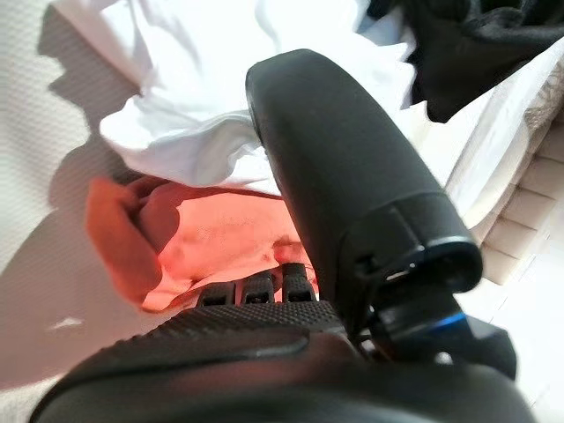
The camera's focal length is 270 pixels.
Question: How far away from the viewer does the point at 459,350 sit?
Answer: Around 5 centimeters.

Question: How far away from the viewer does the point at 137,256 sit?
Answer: Around 15 centimeters.

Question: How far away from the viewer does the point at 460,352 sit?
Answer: Around 5 centimeters.

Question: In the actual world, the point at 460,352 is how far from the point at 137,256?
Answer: It's about 15 centimeters.

